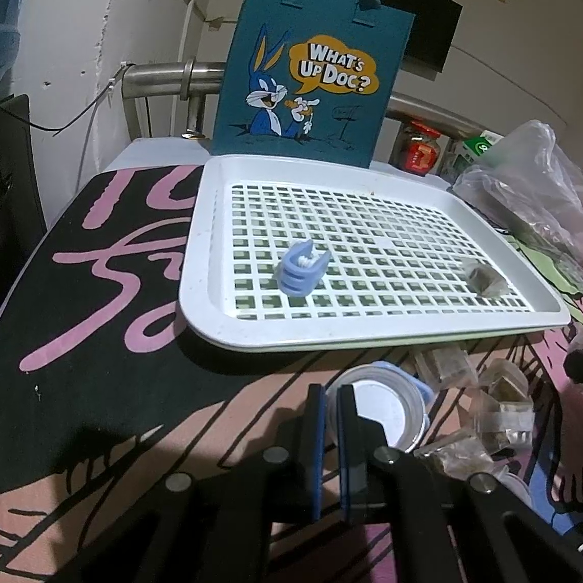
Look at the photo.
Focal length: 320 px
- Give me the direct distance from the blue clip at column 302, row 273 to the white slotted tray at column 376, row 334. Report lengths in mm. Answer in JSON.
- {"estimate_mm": 60}
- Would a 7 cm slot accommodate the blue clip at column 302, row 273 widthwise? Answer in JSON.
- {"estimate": true}
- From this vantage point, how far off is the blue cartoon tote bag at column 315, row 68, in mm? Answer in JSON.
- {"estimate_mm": 365}
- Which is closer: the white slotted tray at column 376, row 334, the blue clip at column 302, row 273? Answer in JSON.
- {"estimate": "white slotted tray"}
